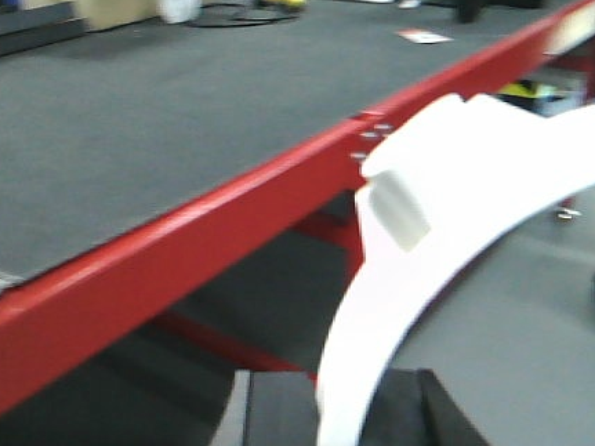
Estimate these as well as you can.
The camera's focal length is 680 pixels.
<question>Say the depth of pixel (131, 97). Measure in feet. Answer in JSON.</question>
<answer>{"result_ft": 4.2}</answer>
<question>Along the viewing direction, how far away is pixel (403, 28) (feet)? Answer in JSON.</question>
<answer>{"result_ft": 5.6}</answer>
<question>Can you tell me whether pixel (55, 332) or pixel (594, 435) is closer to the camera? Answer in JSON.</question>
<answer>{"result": "pixel (55, 332)"}</answer>
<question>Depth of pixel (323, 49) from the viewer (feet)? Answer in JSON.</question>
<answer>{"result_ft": 5.1}</answer>
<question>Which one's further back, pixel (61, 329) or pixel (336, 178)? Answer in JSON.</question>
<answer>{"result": "pixel (336, 178)"}</answer>
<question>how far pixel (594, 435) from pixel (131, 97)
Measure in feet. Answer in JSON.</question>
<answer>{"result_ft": 3.9}</answer>
